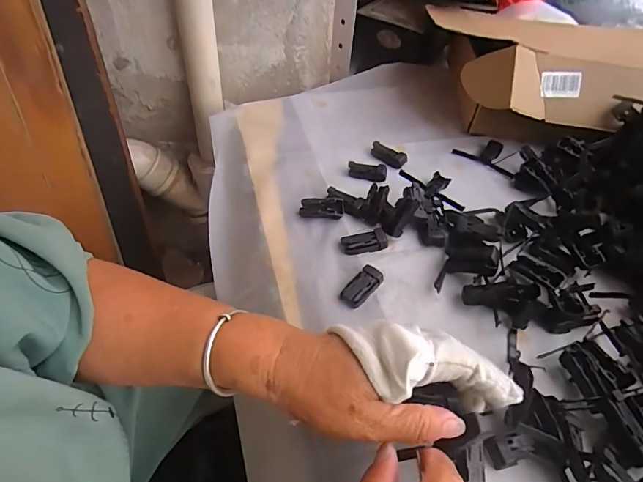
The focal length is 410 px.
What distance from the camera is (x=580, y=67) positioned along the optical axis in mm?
514

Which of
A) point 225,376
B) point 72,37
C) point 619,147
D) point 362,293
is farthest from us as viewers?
point 72,37

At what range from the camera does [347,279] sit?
40.4 cm

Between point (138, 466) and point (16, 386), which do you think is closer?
point (16, 386)

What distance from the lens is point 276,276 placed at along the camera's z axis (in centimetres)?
39.7

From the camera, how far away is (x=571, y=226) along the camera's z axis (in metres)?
0.438

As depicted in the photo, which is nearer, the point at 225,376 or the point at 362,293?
the point at 225,376

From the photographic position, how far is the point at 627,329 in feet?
1.201

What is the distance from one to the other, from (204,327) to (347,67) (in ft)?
1.967

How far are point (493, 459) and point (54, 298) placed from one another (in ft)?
1.030

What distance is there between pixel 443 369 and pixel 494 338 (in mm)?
148

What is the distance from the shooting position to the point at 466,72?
0.534 m

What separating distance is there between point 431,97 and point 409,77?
62 millimetres

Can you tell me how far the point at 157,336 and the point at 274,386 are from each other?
0.088 m

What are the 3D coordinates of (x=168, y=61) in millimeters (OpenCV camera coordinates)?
(-237, -278, 639)

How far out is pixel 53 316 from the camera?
0.831 feet

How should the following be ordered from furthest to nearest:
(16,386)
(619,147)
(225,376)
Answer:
(619,147) → (225,376) → (16,386)

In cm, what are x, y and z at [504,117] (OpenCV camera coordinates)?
(24.5, -16.6, 55.4)

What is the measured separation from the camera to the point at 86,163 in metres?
0.627

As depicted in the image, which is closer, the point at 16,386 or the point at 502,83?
the point at 16,386

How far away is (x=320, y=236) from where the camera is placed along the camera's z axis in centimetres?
43.8

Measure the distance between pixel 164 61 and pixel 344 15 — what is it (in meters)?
0.294

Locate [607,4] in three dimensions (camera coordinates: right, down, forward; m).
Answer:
(0.616, -0.508, 0.890)
